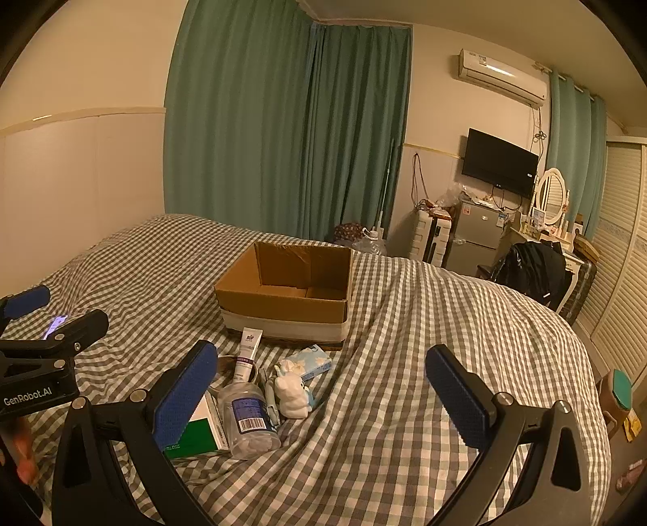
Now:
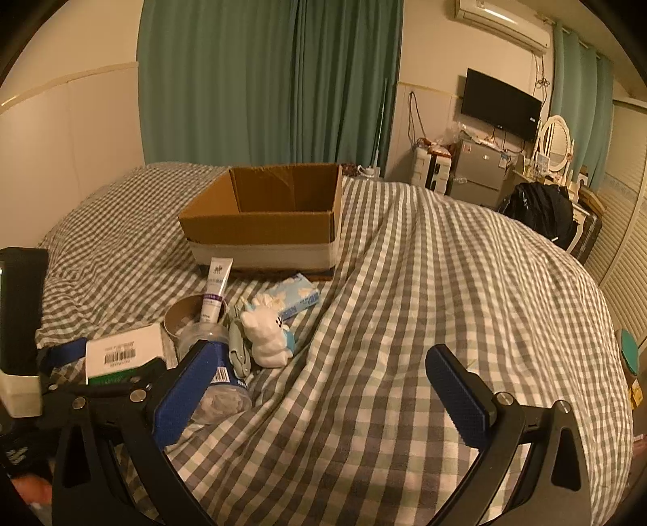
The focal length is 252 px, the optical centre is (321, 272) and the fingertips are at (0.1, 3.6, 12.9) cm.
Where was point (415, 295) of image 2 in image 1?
[407, 367]
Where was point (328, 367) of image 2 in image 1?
[340, 420]
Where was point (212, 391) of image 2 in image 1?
[250, 435]
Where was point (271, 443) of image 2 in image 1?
[300, 471]
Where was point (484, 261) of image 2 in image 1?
[466, 337]
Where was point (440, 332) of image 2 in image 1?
[424, 395]
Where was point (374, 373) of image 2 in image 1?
[375, 424]
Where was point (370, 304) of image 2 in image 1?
[372, 373]
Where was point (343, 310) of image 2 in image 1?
[351, 377]
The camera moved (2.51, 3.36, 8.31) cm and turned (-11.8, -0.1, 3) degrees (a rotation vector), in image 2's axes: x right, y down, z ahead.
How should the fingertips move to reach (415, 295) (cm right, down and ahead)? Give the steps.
Match in image 1: (407, 367)
Lens distortion: too large to triangulate
Estimated depth ≈ 26.1 cm
Right of the camera ≈ 10.2 cm
Down from the camera ≈ 2.5 cm
From the fingertips = (right, down, depth) − fingertips = (10.2, 2.5, 26.1) − (0.1, 3.6, 12.9) = (10.1, -1.1, 13.2) cm
Would the fingertips close on that exact spot? no
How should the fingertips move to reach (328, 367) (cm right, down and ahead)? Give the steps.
Match in image 1: (340, 420)
Lens distortion: too large to triangulate
Estimated depth ≈ 21.8 cm
Right of the camera ≈ 0.6 cm
Down from the camera ≈ 8.7 cm
From the fingertips = (right, down, depth) − fingertips = (0.6, 8.7, 21.8) − (0.1, 3.6, 12.9) = (0.5, 5.1, 8.9) cm
Would the fingertips close on that exact spot? no
